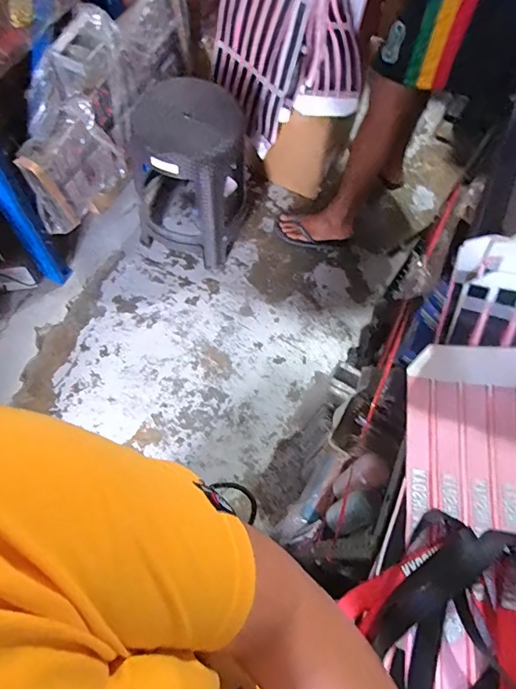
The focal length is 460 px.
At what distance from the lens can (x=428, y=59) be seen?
120.5cm

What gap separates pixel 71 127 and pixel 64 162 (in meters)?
0.090

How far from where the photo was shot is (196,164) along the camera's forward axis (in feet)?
4.026

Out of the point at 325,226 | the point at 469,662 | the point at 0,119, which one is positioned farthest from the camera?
the point at 325,226

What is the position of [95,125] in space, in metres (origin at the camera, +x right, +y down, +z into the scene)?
(-0.434, -0.582, 1.248)

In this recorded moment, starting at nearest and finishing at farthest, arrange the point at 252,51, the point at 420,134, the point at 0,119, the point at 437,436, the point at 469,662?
the point at 469,662 → the point at 437,436 → the point at 0,119 → the point at 252,51 → the point at 420,134

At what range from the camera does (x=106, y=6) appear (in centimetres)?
120.7

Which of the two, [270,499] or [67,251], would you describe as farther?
[67,251]

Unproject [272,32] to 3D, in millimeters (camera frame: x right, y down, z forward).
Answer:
(40, -875, 1336)

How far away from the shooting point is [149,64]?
4.392 ft

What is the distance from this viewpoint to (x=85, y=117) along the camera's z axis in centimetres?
122.9

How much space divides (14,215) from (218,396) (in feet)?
2.562

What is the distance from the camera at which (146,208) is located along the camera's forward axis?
5.258ft

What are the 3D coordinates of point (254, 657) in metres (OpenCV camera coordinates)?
(-0.002, 0.207, 0.300)

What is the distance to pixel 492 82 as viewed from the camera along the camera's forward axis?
1.878 meters

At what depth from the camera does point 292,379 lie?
145.2cm

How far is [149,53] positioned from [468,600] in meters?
1.446

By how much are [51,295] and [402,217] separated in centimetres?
131.3

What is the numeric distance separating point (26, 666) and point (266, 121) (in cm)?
157.0

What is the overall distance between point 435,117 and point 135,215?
1362 mm

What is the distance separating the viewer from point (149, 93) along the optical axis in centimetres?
134.9

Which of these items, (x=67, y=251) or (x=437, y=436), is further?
(x=67, y=251)

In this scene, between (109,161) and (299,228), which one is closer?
(109,161)
